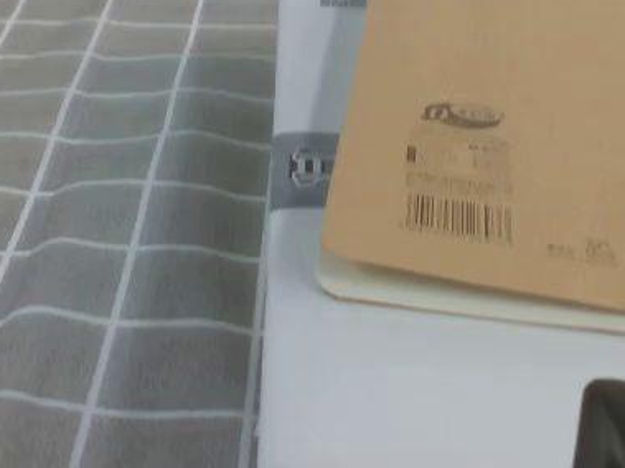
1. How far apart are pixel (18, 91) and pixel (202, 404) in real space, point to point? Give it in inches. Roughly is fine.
They're about 9 inches apart.
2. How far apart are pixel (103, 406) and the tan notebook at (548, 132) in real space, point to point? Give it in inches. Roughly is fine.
They're about 6 inches apart.
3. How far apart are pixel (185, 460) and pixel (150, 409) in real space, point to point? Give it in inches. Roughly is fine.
They're about 1 inch apart.
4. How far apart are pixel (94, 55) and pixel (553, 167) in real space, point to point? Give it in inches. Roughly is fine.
They're about 11 inches apart.
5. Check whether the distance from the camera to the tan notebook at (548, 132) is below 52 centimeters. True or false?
True.
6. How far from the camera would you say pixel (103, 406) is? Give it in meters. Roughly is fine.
Somewhere near 0.30 meters.
